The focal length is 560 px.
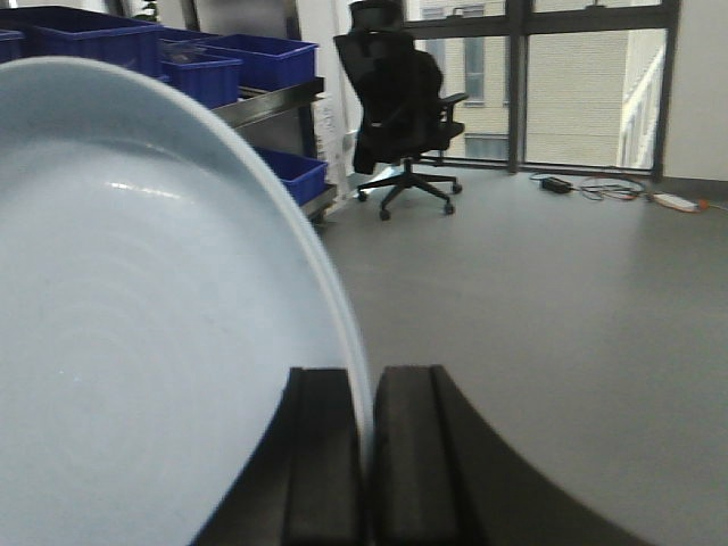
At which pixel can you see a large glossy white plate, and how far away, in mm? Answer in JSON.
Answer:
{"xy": [148, 342], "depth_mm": 153}

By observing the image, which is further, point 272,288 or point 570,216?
point 570,216

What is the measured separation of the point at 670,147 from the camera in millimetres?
2898

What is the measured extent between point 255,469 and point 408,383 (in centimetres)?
3.1

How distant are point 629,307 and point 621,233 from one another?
0.658m

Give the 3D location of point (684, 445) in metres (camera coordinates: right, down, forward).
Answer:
(0.787, 0.471, 1.405)

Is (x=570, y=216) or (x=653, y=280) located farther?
(x=570, y=216)

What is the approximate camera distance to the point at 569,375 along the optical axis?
1.691 metres

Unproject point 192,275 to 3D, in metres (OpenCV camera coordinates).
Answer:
(-0.045, 0.006, 0.149)

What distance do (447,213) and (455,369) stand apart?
1.359 meters

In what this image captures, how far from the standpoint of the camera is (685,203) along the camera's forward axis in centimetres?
278.5

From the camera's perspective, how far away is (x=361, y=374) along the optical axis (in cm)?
10.5

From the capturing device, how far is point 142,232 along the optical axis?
0.506 feet

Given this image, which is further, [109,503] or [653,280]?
[653,280]

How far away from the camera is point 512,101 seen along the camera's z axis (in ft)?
11.129

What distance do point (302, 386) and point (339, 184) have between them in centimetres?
317.4

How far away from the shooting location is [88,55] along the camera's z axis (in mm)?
1556

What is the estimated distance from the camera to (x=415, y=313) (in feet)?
6.902
